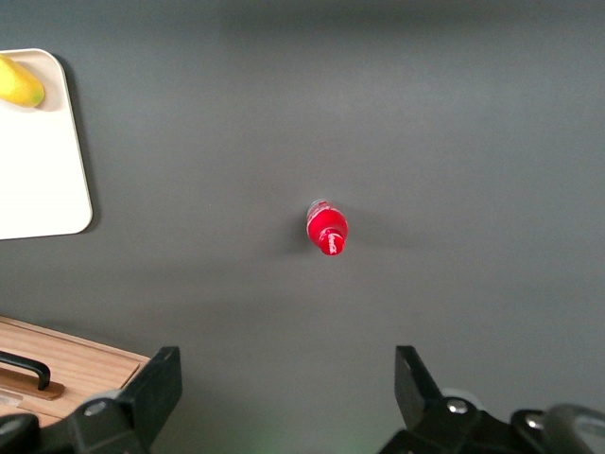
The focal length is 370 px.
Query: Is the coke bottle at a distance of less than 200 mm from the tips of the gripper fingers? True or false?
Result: false
